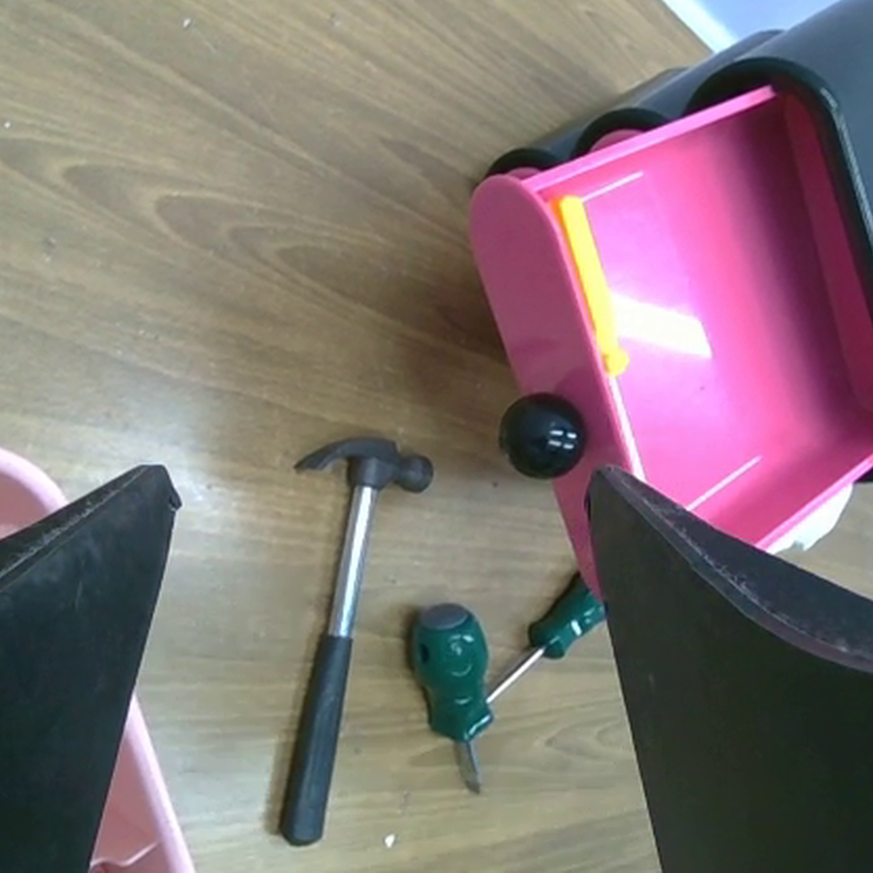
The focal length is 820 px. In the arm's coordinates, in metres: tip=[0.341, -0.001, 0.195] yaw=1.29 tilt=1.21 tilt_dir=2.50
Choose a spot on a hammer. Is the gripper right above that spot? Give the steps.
Hammer: at (377, 465)
Where the gripper would land: (42, 510)
Gap right in the image ≈ 0.135 m
Gap up in the image ≈ 0.021 m
Image right, in the arm's axes = (cos(yaw), sin(yaw)) = (cos(1.29), sin(1.29)) = (0.277, 0.961)
Image up, in the arm's axes = (-sin(yaw), cos(yaw)) = (-0.961, 0.277)
Move = gap right × image right + gap up × image up = 0.135 × (0.277, 0.961) + 0.021 × (-0.961, 0.277) = (0.017, 0.136) m
Goal = tip + move = (0.341, -0.001) + (0.017, 0.136) = (0.358, 0.135) m
Length of the move = √(0.017² + 0.136²) = 0.137 m
Lined up (within 0.02 m)? 0.137 ≥ 0.02, so no
